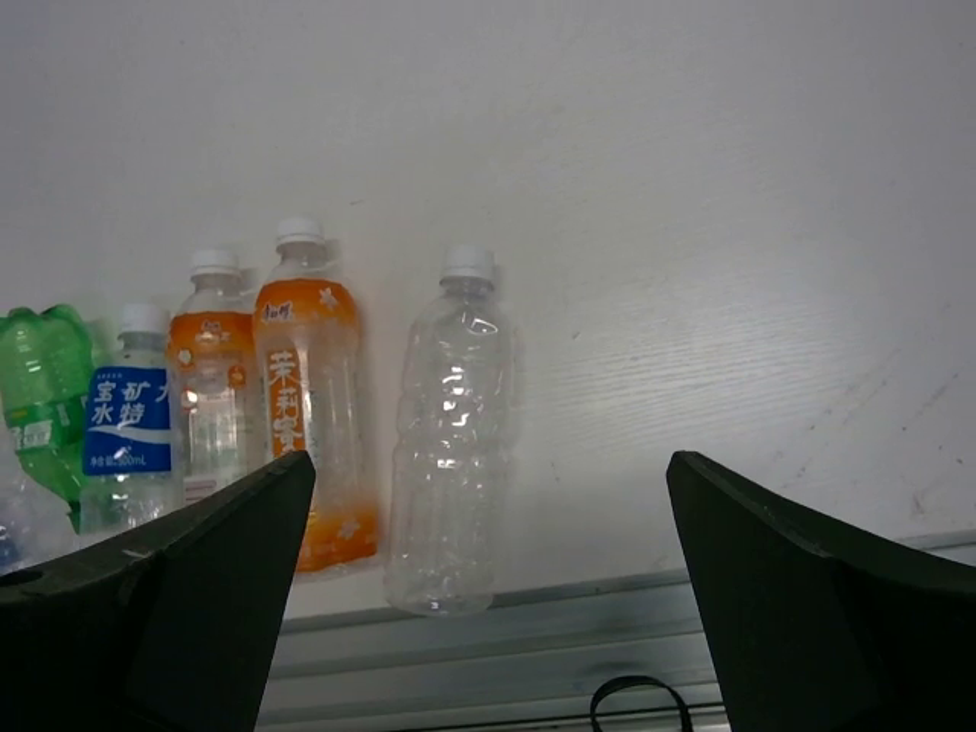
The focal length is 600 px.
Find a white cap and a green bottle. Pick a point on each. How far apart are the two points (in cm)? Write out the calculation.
White cap: pixel (468, 260), depth ≈ 38.1 cm
Green bottle: pixel (46, 349), depth ≈ 40.1 cm
Offset in the image plane ≈ 29.2 cm
Depth offset = 40.1 − 38.1 = 2.0 cm
Straight-line distance = √(offset in the image plane² + depth offset²) = √(29.2² + 2.0²) = 29.3 cm
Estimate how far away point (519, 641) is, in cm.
36.1
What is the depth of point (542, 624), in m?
0.36
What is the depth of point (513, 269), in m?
0.38
